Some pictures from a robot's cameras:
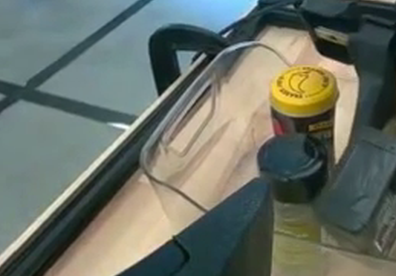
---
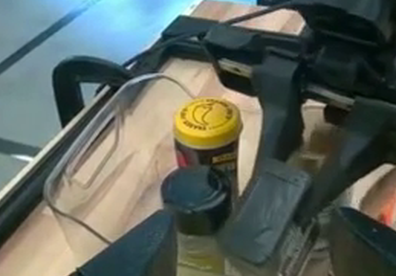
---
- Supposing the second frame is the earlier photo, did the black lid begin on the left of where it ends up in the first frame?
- yes
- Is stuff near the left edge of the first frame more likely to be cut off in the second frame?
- yes
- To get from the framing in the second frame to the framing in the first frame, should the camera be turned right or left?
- left
